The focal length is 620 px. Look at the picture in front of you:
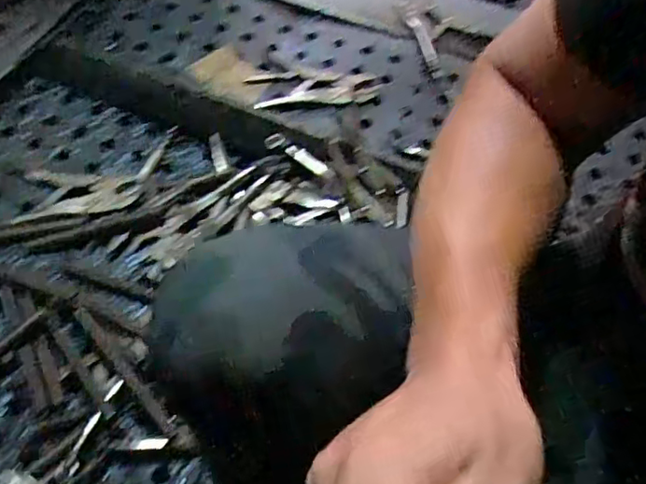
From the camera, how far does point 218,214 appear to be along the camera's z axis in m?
0.858

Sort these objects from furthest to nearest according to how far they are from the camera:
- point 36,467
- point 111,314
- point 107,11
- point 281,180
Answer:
point 107,11
point 281,180
point 111,314
point 36,467

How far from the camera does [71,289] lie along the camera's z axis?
80.4 cm

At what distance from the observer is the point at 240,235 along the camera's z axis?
2.793 ft

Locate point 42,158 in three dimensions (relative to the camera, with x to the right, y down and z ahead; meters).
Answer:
(-0.428, -0.129, 0.912)

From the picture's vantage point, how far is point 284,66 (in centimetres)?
105.3

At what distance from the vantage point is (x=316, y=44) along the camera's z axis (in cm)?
108.4

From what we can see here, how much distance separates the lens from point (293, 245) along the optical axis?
85.9 centimetres

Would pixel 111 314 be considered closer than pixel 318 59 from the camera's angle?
Yes

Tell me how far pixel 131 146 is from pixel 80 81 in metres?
0.145

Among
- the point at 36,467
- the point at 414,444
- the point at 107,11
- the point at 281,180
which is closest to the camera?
the point at 414,444

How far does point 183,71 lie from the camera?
39.76 inches

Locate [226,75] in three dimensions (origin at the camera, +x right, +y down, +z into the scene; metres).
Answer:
(-0.162, -0.279, 1.023)

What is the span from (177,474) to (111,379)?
0.140 meters

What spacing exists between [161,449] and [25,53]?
0.685 metres

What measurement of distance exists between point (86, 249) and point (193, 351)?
21.8 cm

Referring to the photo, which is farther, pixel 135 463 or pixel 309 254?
pixel 309 254

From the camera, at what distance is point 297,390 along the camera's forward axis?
2.540 feet

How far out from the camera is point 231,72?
1.030 meters

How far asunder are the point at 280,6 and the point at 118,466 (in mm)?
830

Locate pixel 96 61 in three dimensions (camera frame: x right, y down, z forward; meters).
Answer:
(-0.375, -0.300, 0.998)

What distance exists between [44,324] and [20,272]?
86 mm

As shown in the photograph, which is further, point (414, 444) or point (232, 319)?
point (232, 319)
